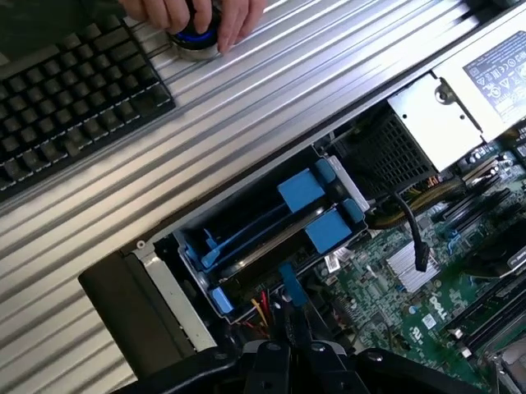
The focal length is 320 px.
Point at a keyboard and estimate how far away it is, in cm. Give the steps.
Location: (76, 102)
Edge pixels: (38, 63), (89, 155)
Size in the image = √((89 - 38)² + (155 - 63)²) = 105 px
Real size ≈ 11.1 cm
Depth = focal length · real size / size in the image = 320 · 11.1 / 105 = 33.8 cm
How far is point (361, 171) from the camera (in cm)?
30.5
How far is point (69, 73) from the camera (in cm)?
34.5
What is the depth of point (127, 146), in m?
0.37
